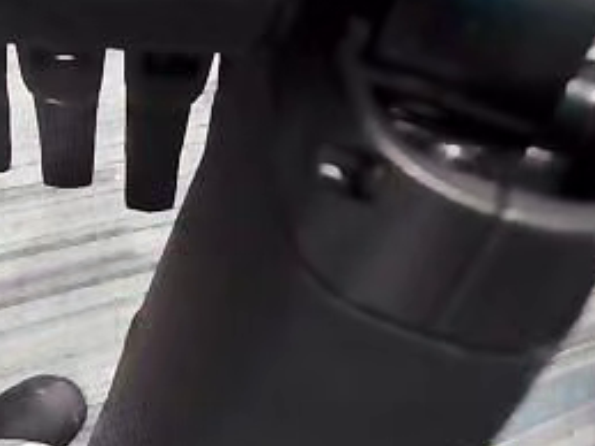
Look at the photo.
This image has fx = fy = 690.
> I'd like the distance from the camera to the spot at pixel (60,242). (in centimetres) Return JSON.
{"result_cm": 61.7}
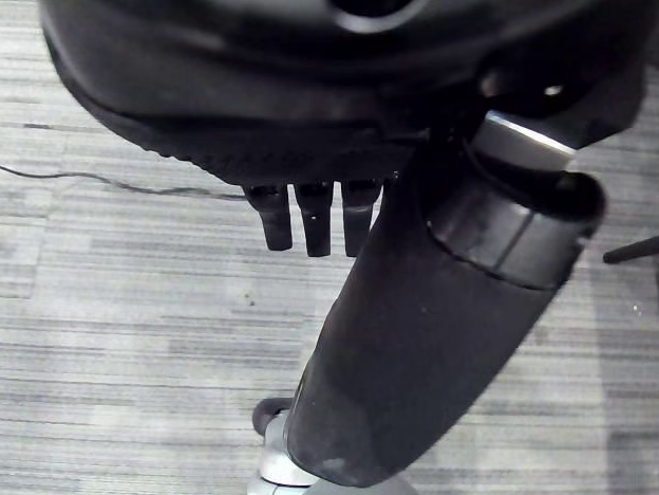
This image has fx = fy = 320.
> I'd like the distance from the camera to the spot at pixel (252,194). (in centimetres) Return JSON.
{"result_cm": 12.2}
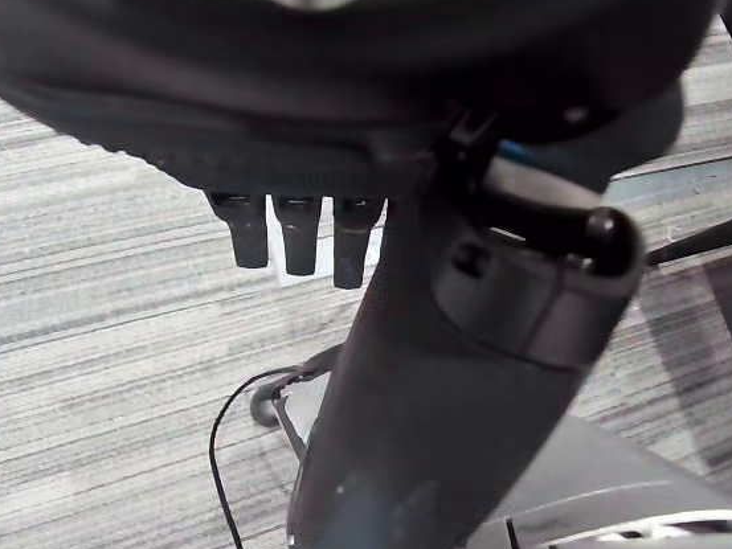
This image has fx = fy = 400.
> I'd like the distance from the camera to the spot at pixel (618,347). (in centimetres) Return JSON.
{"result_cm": 70.2}
